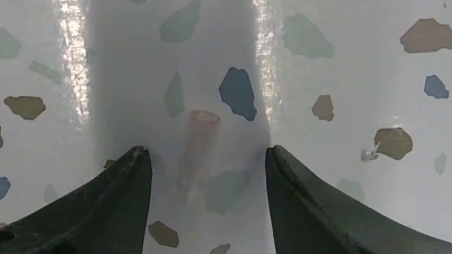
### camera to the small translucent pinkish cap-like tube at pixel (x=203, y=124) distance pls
approx. 5.9 in

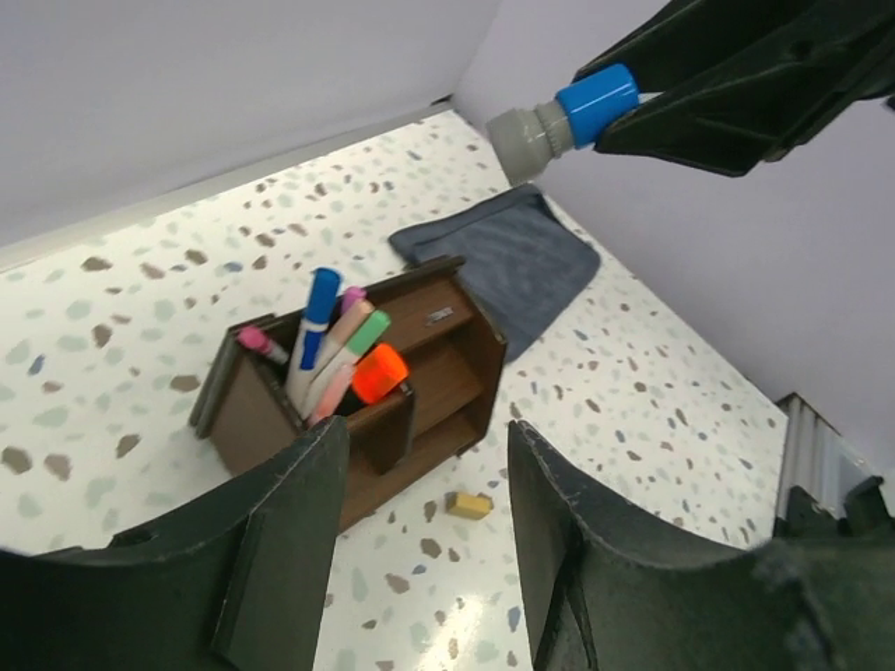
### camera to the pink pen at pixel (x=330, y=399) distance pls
approx. 11.5 in

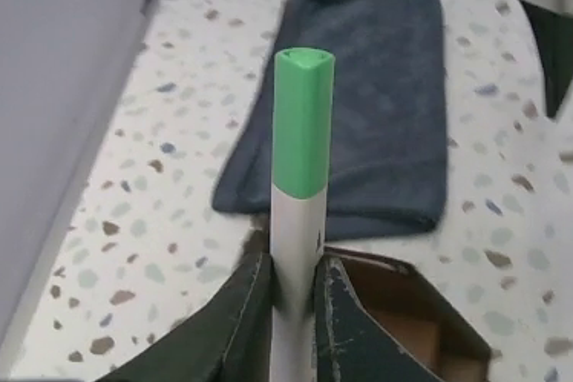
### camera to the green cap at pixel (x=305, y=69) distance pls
approx. 4.6 in

